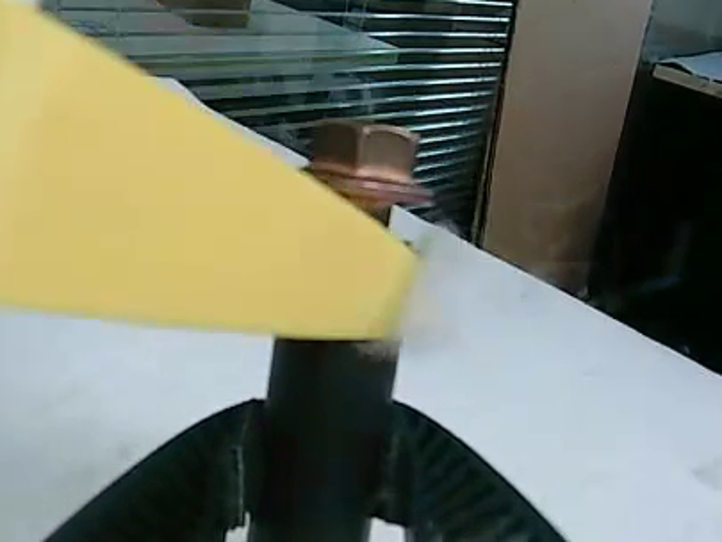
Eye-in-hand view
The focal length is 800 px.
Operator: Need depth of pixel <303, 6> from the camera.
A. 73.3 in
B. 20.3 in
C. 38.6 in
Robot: C. 38.6 in
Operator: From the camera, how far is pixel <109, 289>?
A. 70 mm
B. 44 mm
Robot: A. 70 mm
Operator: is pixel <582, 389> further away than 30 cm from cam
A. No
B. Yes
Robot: B. Yes
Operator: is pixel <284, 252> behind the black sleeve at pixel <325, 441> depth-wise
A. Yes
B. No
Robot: B. No
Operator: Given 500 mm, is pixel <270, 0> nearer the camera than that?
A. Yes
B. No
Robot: B. No
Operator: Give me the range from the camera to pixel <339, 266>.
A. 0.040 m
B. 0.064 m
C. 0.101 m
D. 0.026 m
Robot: C. 0.101 m
